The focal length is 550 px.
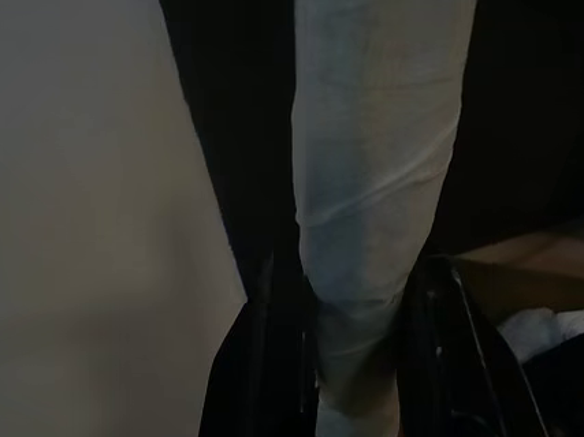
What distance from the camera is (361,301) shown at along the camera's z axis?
0.259ft

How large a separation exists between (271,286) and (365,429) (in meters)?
0.044

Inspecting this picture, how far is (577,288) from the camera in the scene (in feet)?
2.679

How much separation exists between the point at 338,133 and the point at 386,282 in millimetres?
24

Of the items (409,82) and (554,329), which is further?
(554,329)

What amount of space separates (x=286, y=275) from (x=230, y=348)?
0.50 inches

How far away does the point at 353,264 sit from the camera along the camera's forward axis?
0.075 meters

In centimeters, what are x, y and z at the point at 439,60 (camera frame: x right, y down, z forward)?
(1.7, -1.8, 6.1)

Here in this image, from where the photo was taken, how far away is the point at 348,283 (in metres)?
0.077

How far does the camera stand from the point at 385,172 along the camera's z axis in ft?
0.217

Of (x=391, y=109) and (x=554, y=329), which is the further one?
(x=554, y=329)

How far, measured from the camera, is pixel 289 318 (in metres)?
0.073

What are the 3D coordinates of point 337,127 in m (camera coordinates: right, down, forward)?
(0.005, -0.011, 0.064)

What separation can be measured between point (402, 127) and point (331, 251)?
0.066 ft

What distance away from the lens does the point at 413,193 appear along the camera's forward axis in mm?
69

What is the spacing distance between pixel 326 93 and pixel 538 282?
867 mm

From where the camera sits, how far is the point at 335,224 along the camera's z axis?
0.072 meters

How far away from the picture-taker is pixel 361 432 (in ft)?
0.342

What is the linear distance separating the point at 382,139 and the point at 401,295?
2.6cm

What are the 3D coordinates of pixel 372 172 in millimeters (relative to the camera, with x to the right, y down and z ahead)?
(10, -6, 66)
